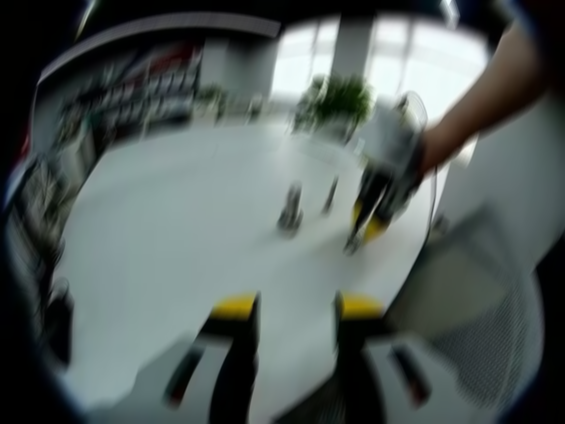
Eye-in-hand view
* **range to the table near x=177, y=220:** 26.7 cm.
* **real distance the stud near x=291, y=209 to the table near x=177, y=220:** 19.0 cm.
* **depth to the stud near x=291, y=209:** 26.4 cm.
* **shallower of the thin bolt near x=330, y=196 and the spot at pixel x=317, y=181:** The thin bolt near x=330, y=196.
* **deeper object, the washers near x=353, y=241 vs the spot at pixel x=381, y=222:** The washers near x=353, y=241.
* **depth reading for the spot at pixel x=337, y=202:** 37.6 cm.
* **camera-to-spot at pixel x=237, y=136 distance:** 72.1 cm.
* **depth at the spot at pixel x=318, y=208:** 35.0 cm.
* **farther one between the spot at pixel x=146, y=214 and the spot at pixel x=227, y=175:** The spot at pixel x=227, y=175.
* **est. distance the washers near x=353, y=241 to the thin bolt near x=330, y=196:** 9.5 cm.
